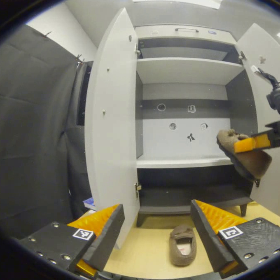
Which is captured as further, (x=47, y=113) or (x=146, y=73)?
(x=47, y=113)

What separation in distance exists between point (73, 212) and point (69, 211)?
0.15 m

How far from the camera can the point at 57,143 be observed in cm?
94.1

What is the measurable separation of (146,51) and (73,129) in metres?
0.90

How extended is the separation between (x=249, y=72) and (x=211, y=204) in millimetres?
640

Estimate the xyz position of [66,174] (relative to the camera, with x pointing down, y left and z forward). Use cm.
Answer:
(33.9, 64.5, 97.6)

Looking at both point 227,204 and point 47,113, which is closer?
point 227,204

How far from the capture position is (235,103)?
52.5cm

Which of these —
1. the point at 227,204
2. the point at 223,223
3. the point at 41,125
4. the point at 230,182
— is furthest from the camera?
the point at 41,125

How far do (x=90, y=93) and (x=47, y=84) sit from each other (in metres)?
1.02

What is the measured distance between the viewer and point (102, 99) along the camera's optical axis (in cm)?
22.4

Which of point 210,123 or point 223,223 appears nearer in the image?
point 223,223

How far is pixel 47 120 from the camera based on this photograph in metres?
0.85

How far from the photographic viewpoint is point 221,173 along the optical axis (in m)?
0.59

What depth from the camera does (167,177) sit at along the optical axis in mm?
656

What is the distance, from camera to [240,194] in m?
0.41

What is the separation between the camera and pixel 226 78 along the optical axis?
50.3cm

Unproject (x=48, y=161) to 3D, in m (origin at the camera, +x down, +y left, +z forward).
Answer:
(0.186, 0.710, 0.825)

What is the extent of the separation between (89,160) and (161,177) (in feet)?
1.76

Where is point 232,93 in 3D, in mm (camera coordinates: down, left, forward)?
(-286, -489, 536)

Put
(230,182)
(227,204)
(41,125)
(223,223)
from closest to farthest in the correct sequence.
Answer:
1. (223,223)
2. (227,204)
3. (230,182)
4. (41,125)

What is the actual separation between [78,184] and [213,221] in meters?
1.21

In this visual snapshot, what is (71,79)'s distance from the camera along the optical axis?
43.20 inches
